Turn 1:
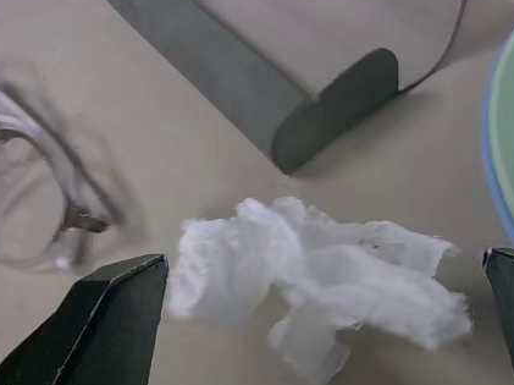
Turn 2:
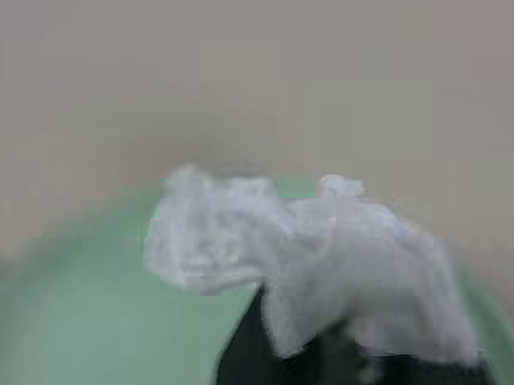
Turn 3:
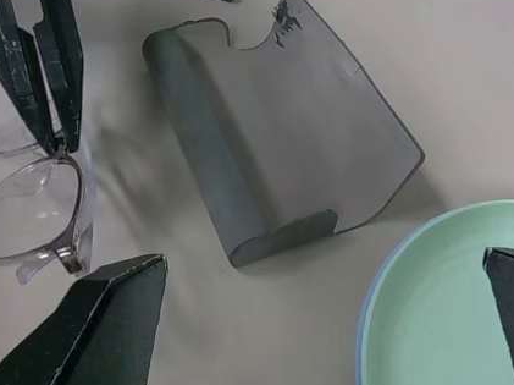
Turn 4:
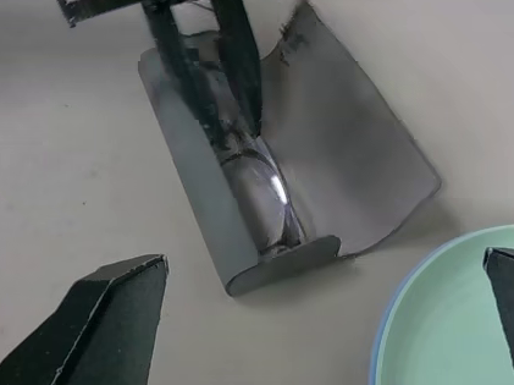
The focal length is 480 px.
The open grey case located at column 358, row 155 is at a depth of 9.6 inches.
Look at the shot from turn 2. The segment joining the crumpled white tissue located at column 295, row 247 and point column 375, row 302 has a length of 0.6 inches.
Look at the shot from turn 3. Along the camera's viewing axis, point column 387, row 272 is 8.1 inches out.
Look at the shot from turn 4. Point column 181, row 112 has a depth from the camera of 9.5 inches.
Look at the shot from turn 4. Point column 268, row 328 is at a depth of 8.0 inches.
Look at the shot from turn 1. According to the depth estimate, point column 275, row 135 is 6.1 inches from the camera.
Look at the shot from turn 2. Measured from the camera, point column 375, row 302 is 2.7 inches away.
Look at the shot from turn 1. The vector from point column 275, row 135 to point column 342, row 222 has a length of 1.4 inches.
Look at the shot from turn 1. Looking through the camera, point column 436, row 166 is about 6.1 inches away.
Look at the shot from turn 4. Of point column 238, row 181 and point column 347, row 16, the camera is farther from point column 347, row 16.
